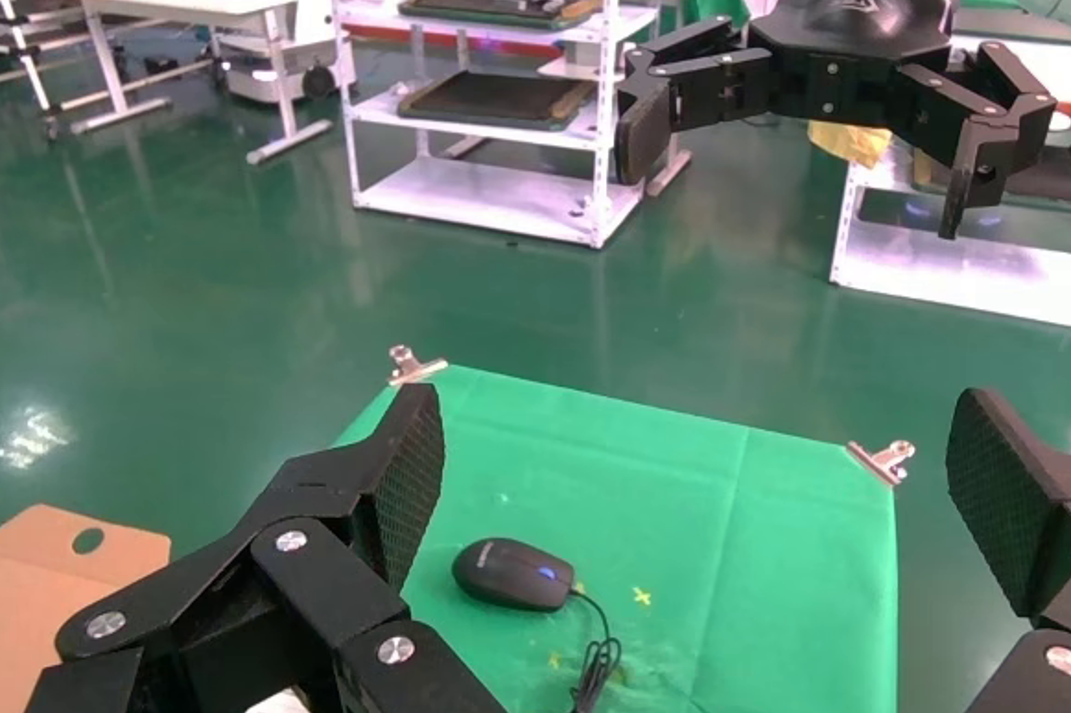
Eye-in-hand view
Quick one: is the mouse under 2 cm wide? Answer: No.
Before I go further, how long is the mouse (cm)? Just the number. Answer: 11
